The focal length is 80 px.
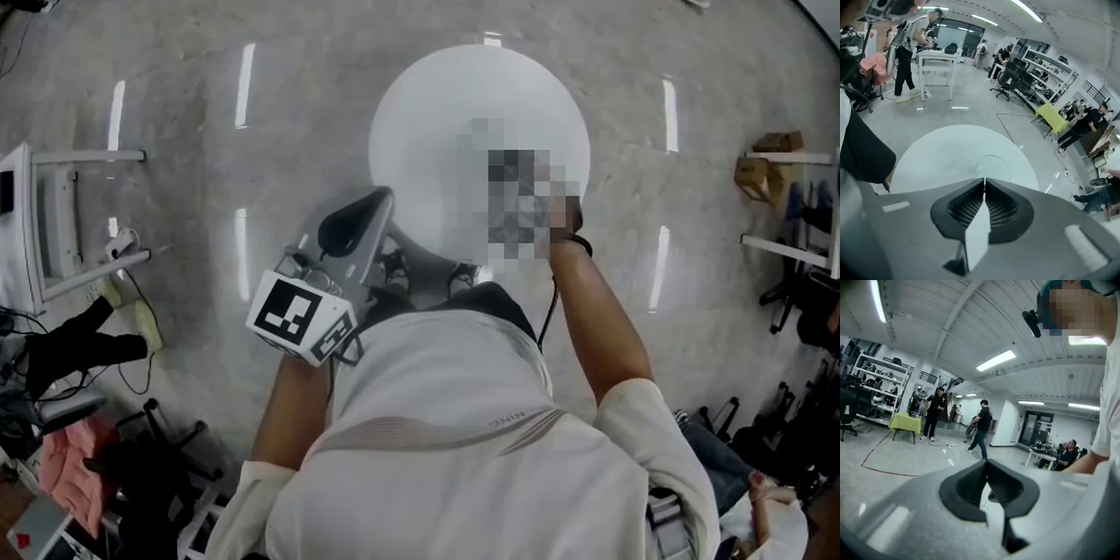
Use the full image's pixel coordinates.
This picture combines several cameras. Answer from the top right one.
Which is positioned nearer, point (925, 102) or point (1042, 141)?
point (925, 102)

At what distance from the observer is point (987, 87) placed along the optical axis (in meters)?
2.51

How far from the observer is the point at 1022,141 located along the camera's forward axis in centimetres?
149.5

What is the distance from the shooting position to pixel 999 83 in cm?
201.4

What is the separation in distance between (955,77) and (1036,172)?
3411 millimetres

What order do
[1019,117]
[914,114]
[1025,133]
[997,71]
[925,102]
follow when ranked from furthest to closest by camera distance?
[997,71]
[1019,117]
[1025,133]
[925,102]
[914,114]

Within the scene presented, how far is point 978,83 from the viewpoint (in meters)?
2.61

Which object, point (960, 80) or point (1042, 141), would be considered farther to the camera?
point (960, 80)

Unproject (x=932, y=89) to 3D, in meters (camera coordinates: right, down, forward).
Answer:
(-1.095, -1.133, 1.613)

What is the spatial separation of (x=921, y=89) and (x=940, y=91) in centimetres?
60.6

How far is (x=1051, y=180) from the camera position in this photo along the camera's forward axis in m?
1.16

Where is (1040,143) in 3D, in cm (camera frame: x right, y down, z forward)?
(139.7, 8.0, 167.2)

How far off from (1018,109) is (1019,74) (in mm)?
998

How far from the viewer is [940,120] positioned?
1.22 metres

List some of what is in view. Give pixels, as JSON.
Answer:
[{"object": "faint ring", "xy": [993, 164]}]

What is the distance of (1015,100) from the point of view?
8.712 feet

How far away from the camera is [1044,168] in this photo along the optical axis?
1.27 meters

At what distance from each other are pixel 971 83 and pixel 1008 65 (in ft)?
4.11
